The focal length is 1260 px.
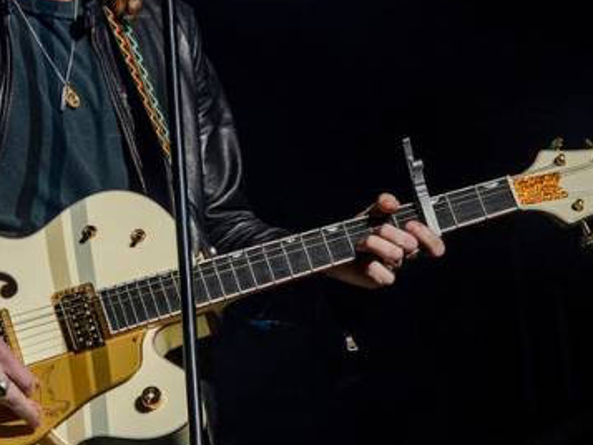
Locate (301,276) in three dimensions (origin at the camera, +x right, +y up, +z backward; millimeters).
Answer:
(8, -117, -2809)

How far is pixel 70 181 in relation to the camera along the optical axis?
2798mm

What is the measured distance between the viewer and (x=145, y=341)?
2.59 m

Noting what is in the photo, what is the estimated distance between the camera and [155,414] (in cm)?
251

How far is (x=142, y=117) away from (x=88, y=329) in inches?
24.6

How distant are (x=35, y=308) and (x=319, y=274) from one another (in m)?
0.68

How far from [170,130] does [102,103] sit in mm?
756

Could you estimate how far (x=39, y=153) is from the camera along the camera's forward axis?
2.80 m

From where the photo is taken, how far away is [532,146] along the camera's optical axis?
644 cm

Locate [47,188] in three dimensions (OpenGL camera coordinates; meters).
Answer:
(-0.55, 0.07, -2.75)

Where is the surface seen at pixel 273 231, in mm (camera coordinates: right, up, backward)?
(-55, -21, -2935)

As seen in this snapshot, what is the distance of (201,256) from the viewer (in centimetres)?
274

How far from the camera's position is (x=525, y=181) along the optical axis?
3.04 m

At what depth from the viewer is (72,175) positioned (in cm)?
281

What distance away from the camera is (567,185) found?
3096 millimetres

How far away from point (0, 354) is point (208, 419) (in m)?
0.51
